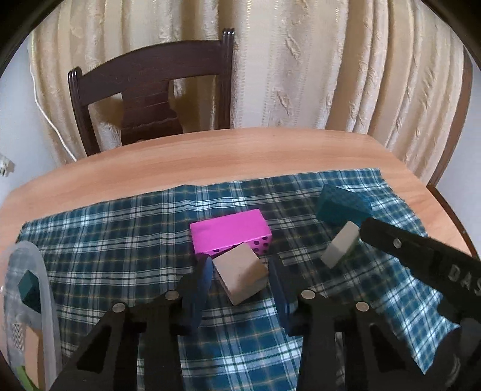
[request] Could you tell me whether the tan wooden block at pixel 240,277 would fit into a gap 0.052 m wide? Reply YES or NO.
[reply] YES
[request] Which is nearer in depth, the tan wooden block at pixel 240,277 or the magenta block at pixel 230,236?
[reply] the tan wooden block
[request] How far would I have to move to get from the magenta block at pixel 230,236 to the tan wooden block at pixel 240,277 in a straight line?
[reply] approximately 0.033 m
